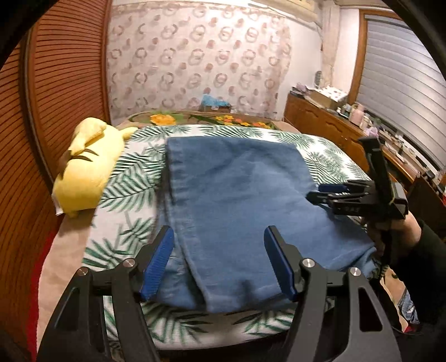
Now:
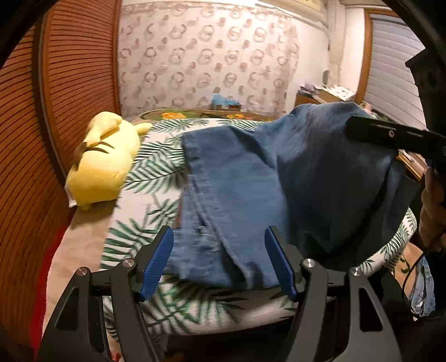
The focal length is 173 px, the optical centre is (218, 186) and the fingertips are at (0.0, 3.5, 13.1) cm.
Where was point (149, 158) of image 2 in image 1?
[125, 172]
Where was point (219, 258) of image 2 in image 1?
[184, 281]
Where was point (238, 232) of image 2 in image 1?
[208, 254]
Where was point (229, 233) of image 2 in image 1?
[197, 256]
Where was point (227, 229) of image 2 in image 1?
[196, 251]
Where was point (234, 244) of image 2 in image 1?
[202, 267]
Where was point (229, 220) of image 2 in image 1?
[199, 242]
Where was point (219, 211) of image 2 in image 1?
[191, 231]
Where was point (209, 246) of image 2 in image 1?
[175, 270]
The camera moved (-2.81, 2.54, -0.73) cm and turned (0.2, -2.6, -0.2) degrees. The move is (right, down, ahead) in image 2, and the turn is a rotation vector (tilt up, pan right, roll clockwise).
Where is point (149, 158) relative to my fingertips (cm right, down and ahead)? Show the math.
Same point in image 1: (125, 172)
Lens distortion: large, but it mostly cancels out here
With the camera's turn undone = (125, 172) rotated by (-0.2, 2.6, 0.2) degrees = (135, 173)
Parallax in y = 173 - 158 = 15 px
Pixels from centre = 173 - 186 = -13 px
Depth = (focal length · move down - pixels from centre · move ahead) / parallax = (173 · 2.54 - (-13) · (-0.73)) / 15 = (439.42 - 9.49) / 15 = 429.93 / 15 = 28.7 cm
Right of the camera ≈ -12.3 cm
Down from the camera ≈ -5.1 cm
Offset = (right, down, depth) - fingertips = (-12.3, -5.1, 28.7) - (0.0, 3.5, 13.1) = (-12.3, -8.6, 15.6) cm
Between the fingers? no
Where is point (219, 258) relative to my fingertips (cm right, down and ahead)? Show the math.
Same point in image 1: (184, 281)
Lens distortion: too large to triangulate
Depth ≈ 13.6 cm
Right of the camera ≈ 0.0 cm
Down from the camera ≈ 6.0 cm
Offset = (right, down, depth) - fingertips = (0.0, 6.0, 13.6) - (0.0, 3.5, 13.1) = (0.0, 2.5, 0.5) cm
Between the fingers? no
